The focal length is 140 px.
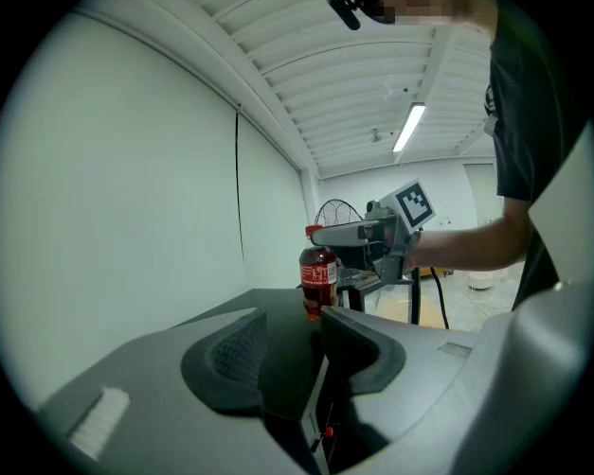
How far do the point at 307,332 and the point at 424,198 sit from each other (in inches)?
11.23

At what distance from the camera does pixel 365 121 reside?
5.742ft

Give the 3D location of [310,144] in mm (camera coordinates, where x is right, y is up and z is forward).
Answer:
(241, 1685, 2301)

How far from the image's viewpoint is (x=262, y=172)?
1.410 m

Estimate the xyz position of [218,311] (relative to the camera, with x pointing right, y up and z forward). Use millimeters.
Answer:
(-216, -206, 339)

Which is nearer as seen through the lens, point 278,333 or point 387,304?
point 278,333

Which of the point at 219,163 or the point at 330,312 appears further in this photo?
the point at 219,163

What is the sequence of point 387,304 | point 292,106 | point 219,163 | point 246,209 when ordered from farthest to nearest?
point 292,106 → point 246,209 → point 219,163 → point 387,304

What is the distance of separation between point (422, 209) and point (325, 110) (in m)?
2.208

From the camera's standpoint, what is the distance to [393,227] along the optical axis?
17.6 centimetres

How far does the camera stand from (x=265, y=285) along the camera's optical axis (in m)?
1.194

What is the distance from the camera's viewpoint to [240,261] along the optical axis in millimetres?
960

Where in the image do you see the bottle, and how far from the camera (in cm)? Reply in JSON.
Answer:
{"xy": [318, 273], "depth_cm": 19.5}

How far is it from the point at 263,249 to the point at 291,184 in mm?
1342

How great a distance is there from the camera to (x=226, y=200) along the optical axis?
0.909 m

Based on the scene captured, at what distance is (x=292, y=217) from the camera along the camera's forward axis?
6.599 feet

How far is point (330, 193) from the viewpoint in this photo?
3.334 m

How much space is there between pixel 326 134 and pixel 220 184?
2098mm
